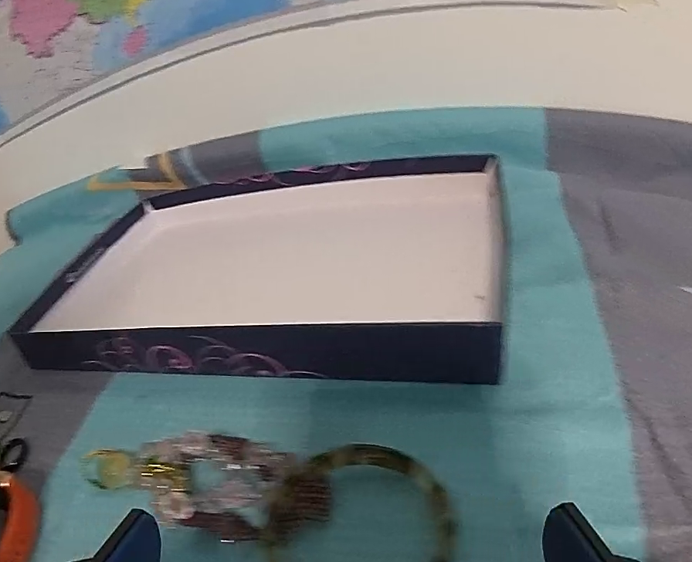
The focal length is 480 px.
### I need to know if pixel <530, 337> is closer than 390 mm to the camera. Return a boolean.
true

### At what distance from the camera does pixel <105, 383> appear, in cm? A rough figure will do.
24 cm, roughly.

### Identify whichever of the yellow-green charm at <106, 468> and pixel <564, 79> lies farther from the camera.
Farther: pixel <564, 79>

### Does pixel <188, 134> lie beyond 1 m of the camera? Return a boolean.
false

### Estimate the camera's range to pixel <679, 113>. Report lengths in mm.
322 mm, roughly.

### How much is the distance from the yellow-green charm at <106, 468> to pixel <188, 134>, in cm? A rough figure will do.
Roughly 38 cm.

